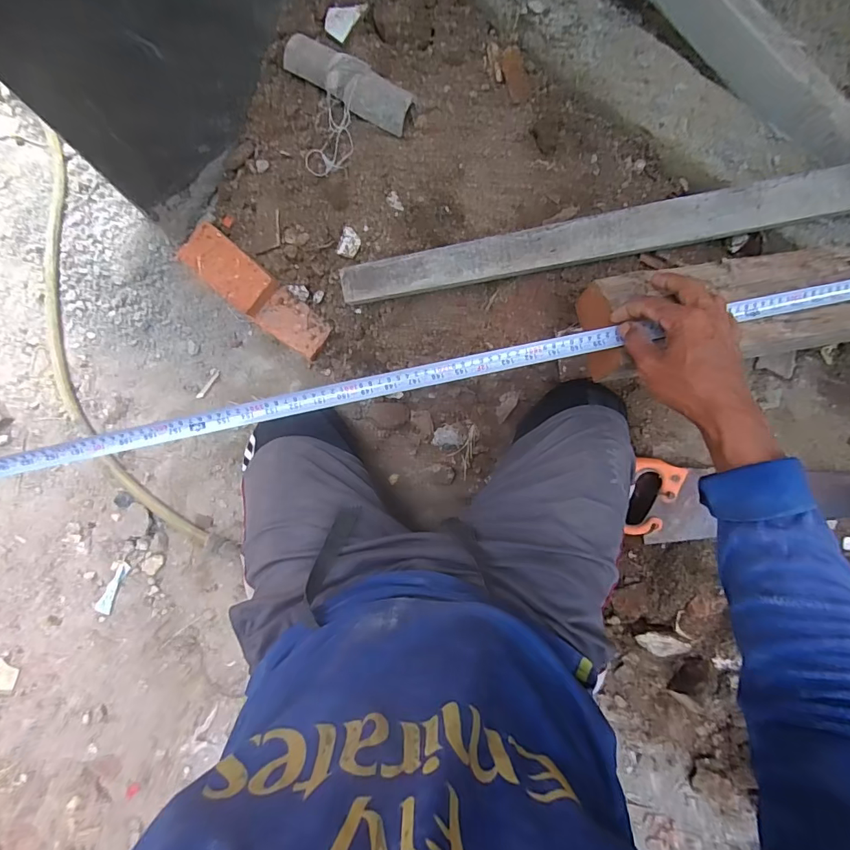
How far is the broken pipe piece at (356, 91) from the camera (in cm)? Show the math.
Endpoints: (287, 41), (406, 119)
Real size: about 20.6 cm
Size in the image = sqrt((406 - 287)^2 + (119 - 41)^2) = 142 px
Focal length: about 450 px
Distance from the camera = focal length * real size / size in the image = 450 * 20.6 / 142 = 65.3 cm
